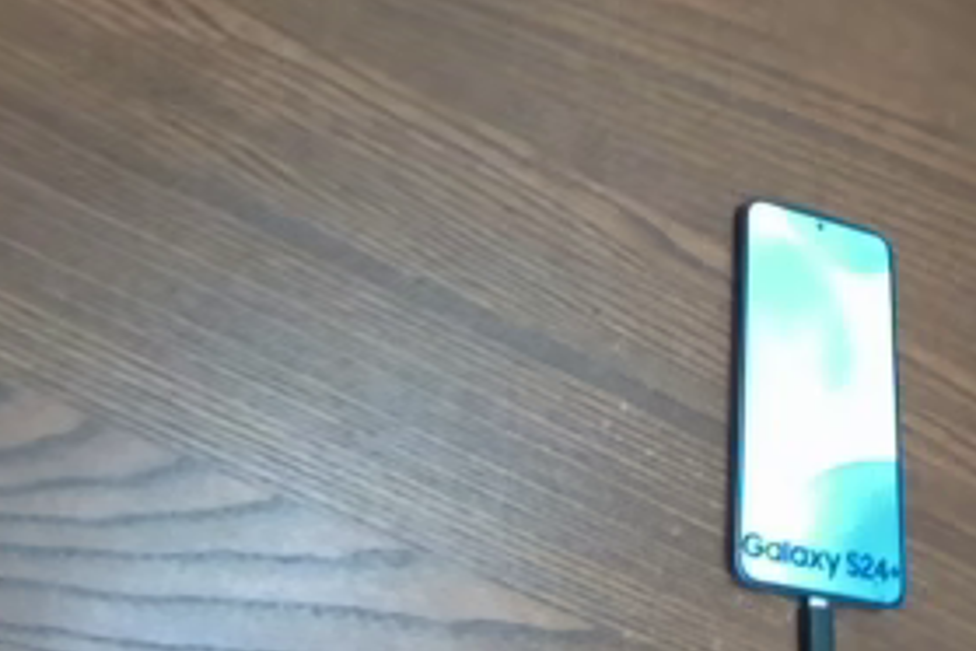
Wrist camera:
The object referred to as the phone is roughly 15.3 centimetres long.
